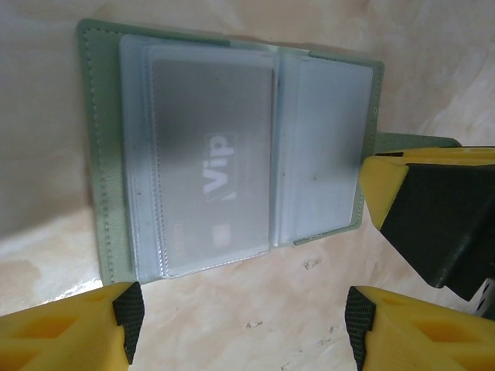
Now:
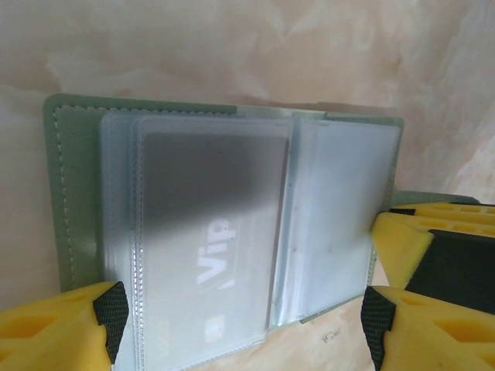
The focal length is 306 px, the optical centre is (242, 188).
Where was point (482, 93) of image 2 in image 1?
[457, 40]
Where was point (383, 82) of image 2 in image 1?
[352, 19]
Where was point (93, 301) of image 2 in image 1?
on the gripper
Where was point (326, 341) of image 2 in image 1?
[307, 268]
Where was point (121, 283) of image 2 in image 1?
on the gripper
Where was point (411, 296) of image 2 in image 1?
on the gripper
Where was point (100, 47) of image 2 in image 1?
out of view
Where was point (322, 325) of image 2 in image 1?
[303, 251]
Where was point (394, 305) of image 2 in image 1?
on the gripper
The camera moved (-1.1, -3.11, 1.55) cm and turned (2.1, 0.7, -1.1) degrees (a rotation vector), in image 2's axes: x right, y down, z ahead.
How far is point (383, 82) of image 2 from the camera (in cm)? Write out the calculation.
Match in image 1: (352, 19)
Lens distortion: small
With the camera's turn undone = (352, 19) rotated by (-2.1, -0.7, 1.1) degrees = (349, 36)
Disparity in y = 36 − 82 = -46 px
Pixels from centre = 36 − 188 = -152 px
Depth = (focal length × move down − pixels from centre × move ahead) / disparity = (306 × (-3.11) − (-152) × 1.55) / (-46) = (-951.66 − (-235.6)) / (-46) = -716.06 / (-46) = 15.6 cm
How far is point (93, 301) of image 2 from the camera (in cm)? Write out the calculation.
Match in image 1: it moves with the camera, so can't triangulate
Depth by eye ≈ 7.6 cm
